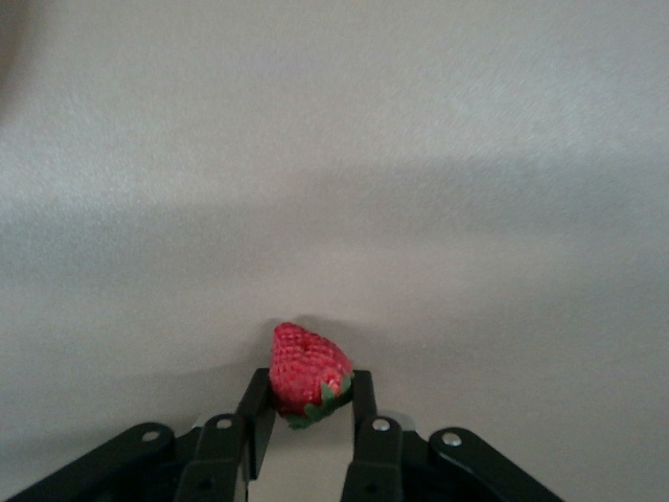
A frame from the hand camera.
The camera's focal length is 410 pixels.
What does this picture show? A red strawberry with green leaves sits between the two black fingers of a gripper, against a plain greyish surface.
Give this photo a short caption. Strawberry between black gripper fingers
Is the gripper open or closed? It is partly open, with its fingers on either side of a strawberry.
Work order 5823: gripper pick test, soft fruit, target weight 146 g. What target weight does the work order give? 146 g
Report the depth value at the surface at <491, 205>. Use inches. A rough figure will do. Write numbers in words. Six inches
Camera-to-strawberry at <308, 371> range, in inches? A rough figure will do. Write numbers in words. Six inches
